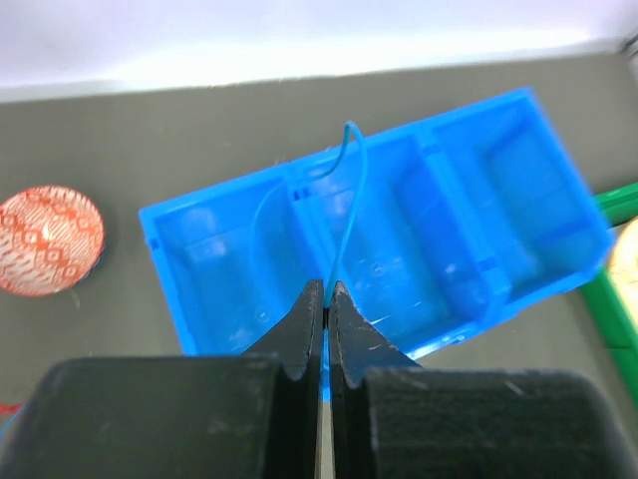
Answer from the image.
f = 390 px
From this vantage point, how far off is pixel <158, 57>?
A) 543.6 cm
B) 247.6 cm
C) 112.8 cm
D) 51.4 cm
D

From this vantage point, how far off is pixel <313, 173>?
A) 73.3 cm
B) 130.6 cm
C) 41.2 cm
D) 232.6 cm
C

From this vantage point, how far off is pixel <206, 251>?
A) 10.9 cm
B) 22.7 cm
C) 47.3 cm
C

From this vantage point, how far off is pixel <480, 298>?
A) 41.3 cm
B) 63.9 cm
C) 98.9 cm
A

From this vantage point, how far off is pixel <340, 179>?
A) 74.0 cm
B) 46.6 cm
B

From this vantage point, how far off is pixel <163, 233>?
A) 70.8 cm
B) 233.4 cm
C) 128.6 cm
D) 39.0 cm
D

Would you say pixel <503, 44> lies more than 85 cm from where the camera is?
A) Yes
B) No
B

